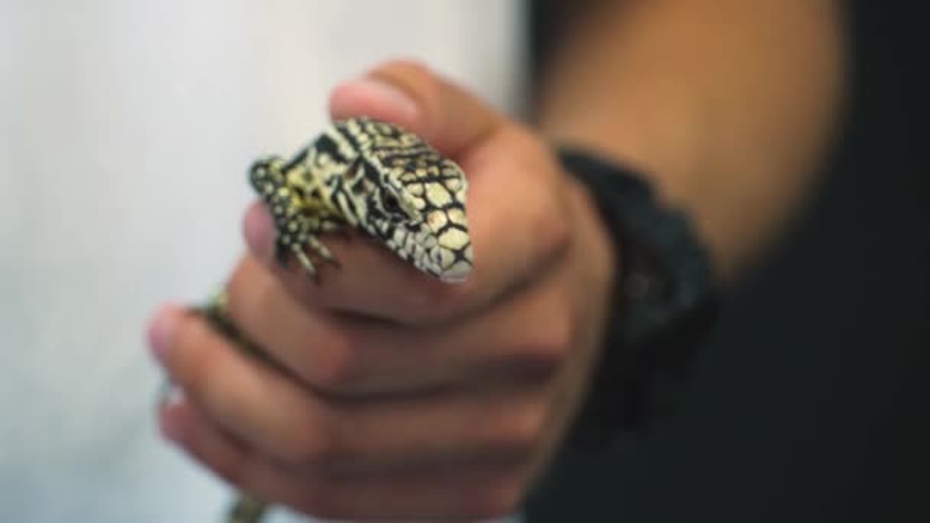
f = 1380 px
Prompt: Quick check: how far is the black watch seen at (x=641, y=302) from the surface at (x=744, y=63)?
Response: roughly 12.9 cm

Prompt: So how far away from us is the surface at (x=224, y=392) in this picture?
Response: roughly 31.8 cm

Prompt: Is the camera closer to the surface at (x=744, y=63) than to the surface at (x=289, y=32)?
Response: no

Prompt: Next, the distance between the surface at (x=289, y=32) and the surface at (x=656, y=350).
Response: roughly 12.6 cm

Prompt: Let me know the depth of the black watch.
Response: roughly 35.5 cm

